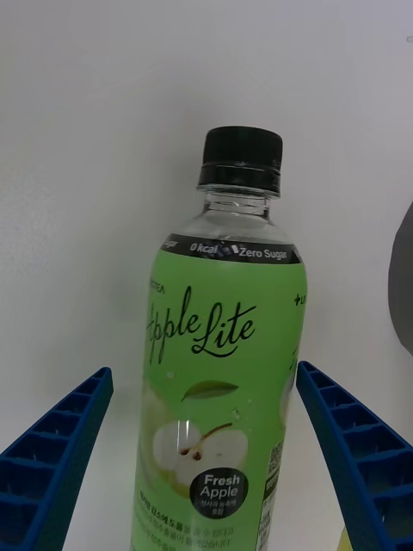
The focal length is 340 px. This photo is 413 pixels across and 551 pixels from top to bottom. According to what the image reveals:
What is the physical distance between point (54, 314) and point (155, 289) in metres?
0.054

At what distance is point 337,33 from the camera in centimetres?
17.2

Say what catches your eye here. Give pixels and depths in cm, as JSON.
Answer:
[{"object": "apple bottle", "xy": [219, 380], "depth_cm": 11.4}, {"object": "black cap", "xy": [241, 158], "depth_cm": 11.9}]

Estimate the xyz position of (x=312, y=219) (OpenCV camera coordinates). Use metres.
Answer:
(0.060, -0.031, 0.188)

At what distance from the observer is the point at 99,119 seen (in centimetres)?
14.0

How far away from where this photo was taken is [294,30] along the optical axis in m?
0.163

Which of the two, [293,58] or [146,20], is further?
[293,58]

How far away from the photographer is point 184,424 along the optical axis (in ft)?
0.389

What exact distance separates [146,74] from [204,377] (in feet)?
0.415

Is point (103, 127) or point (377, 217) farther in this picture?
point (377, 217)

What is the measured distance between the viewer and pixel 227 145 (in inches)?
4.73

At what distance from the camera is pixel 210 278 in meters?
0.111

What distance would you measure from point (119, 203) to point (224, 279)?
68 mm

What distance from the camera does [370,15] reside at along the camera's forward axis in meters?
0.176

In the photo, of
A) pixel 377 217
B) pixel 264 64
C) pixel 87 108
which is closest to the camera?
pixel 87 108

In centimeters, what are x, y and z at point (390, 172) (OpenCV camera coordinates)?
(11.1, -6.2, 20.2)

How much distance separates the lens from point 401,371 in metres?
0.240

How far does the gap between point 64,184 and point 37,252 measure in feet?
0.101
